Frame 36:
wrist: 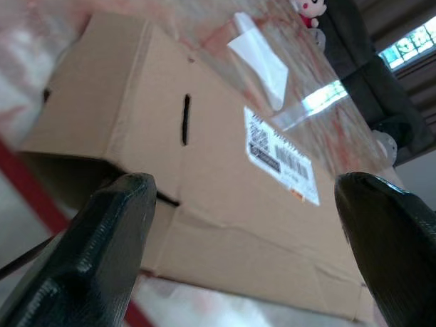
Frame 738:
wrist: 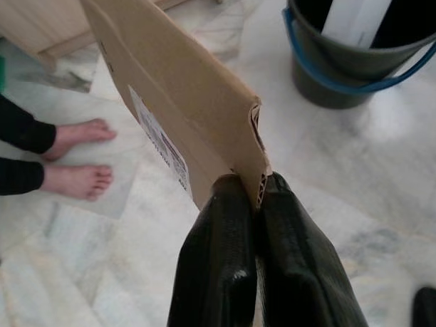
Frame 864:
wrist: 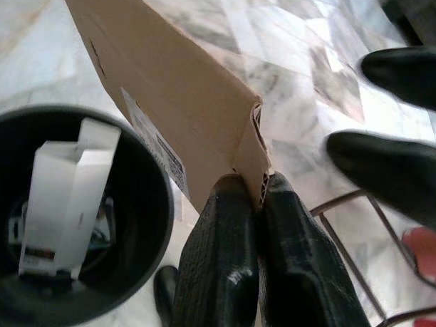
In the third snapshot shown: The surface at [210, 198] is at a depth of 7.4cm.
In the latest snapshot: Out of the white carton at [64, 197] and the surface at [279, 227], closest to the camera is the surface at [279, 227].
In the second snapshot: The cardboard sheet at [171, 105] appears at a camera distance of 12.1cm.
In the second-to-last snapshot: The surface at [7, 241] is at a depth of 80.9cm.
